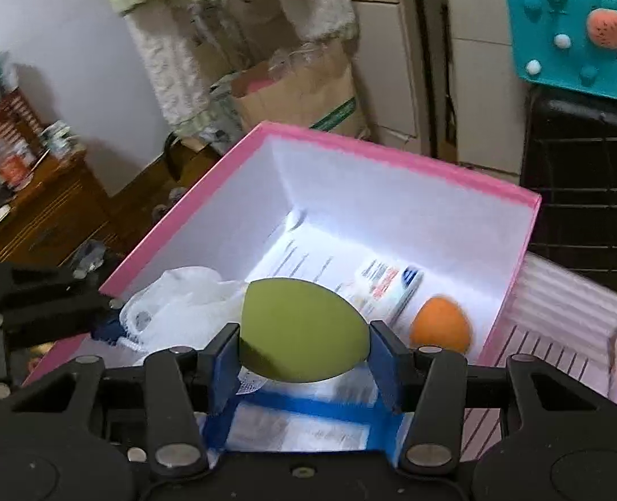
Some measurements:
Input: Compute the depth of the spot at pixel [342, 461] in camera coordinates.
Output: Around 0.062 m.
Input: From where this photo was taken, how far away is the spot at pixel [32, 66]?
Output: It's 0.985 m away.
Input: What's the distance to the spot at pixel [531, 316] from the camera position?
Output: The spot at pixel [531, 316] sits about 0.270 m away.
Input: What is the direct line distance between the spot at pixel [531, 316] and the spot at pixel [342, 461]?
Output: Close to 0.259 m.
Input: how far past the spot at pixel [565, 352] is the spot at pixel [531, 42], depth-wise
Output: Around 0.321 m, I think.
Input: Please determine how far apart the spot at pixel [531, 42] and the spot at pixel [523, 0] are.
Output: Just about 0.078 m.
Input: depth from camera for the spot at pixel [523, 0]
Output: 0.513 m or so.
Input: the spot at pixel [132, 185] further than 0.75 m from cam
Output: yes
